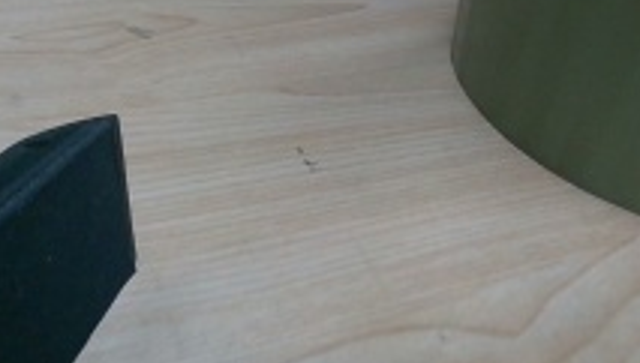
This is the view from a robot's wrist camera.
Q: Can you tell how far the spot at (286, 34) is from the camera? Measure in inches. No need to be exact.
A: About 10 inches.
Q: How far is the spot at (220, 256) to the spot at (509, 250)? Measure in inches. No need to be exact.
A: Around 3 inches, point to point.
Q: From where this photo was taken, how far away is the spot at (268, 76)? Measure in inches. No need to be exact.
A: Its depth is about 9 inches.
Q: How far are the spot at (268, 76) and the spot at (587, 76) from each other? Measure in inches. No need to be exact.
A: About 4 inches, straight-line.
Q: Tell me how far into the scene the spot at (431, 58) sits, measured from the camera. Measure in inches. No need to be exact.
A: The depth is 10 inches.
Q: I wonder if the spot at (115, 274) is further away from the camera than the spot at (509, 250). Return a boolean.
A: false
Q: Please report the distance between the lens and the spot at (587, 76). Measure in inches. No need to be exact.
A: Approximately 7 inches.
Q: i need the depth for the spot at (220, 256)
Measure in inches. No need to be exact.
A: Looks like 7 inches.
